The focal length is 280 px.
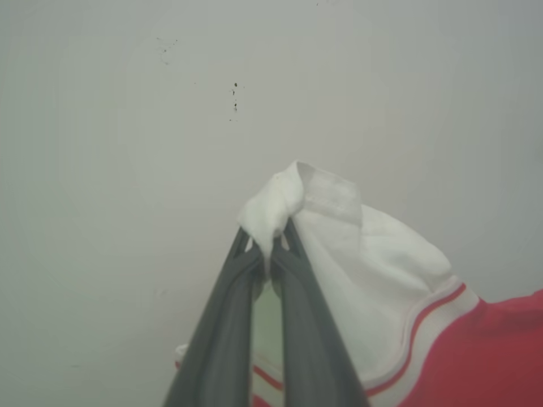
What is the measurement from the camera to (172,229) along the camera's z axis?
41.9 centimetres

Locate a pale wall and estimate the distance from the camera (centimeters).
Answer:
(88, 141), 37.7 centimeters

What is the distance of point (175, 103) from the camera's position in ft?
1.28

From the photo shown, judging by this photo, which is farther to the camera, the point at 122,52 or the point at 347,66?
the point at 347,66

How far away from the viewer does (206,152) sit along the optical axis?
40.9 cm

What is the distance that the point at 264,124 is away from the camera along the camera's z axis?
0.42m

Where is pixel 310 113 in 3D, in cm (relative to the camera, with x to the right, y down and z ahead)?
(6.1, -14.2, 42.8)

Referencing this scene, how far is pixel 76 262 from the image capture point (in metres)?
0.39

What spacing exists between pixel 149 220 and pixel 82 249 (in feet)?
0.33

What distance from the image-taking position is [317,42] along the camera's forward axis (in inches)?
16.27

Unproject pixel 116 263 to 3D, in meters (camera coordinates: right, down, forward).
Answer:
(-0.226, 0.087, 0.407)

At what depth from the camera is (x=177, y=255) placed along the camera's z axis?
16.81 inches

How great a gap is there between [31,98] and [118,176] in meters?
0.14

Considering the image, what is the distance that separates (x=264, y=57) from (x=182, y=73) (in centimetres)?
12.1

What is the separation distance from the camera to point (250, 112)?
41.2 centimetres

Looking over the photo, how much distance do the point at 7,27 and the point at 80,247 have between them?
297 millimetres
